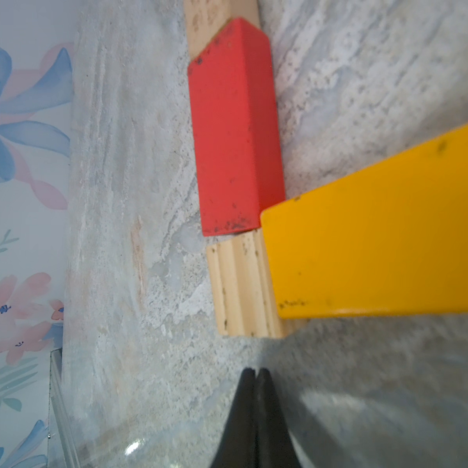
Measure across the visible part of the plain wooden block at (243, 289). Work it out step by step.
Physical size ~ 3.2 cm
Opposite edges: (221, 242), (267, 337)
Apparent size = sqrt((267 - 221)**2 + (337 - 242)**2) = 106 px
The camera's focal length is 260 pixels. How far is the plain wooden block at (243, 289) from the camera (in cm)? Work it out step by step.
Depth = focal length * physical size / apparent size = 260 * 3.2 / 106 = 7.8 cm
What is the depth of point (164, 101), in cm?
14.0
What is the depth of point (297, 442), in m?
0.09
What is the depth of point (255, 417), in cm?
7.4
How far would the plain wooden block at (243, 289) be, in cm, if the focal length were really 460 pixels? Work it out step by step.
Depth = focal length * physical size / apparent size = 460 * 3.2 / 106 = 13.9 cm
